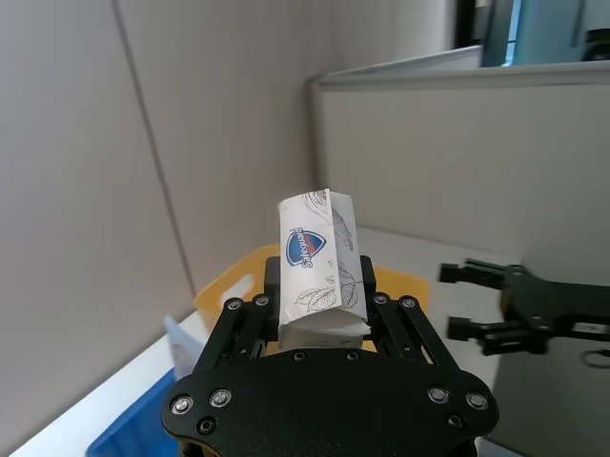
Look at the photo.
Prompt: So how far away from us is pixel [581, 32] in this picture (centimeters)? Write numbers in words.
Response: two hundred centimetres

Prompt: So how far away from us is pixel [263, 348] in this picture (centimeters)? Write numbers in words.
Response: fourteen centimetres

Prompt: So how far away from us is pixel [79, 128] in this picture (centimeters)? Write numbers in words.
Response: forty-four centimetres

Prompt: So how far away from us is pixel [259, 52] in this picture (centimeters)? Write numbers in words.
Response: seventy centimetres

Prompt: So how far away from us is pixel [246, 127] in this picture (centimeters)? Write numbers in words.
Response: seventy-one centimetres

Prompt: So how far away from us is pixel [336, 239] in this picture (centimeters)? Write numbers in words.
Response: fifteen centimetres

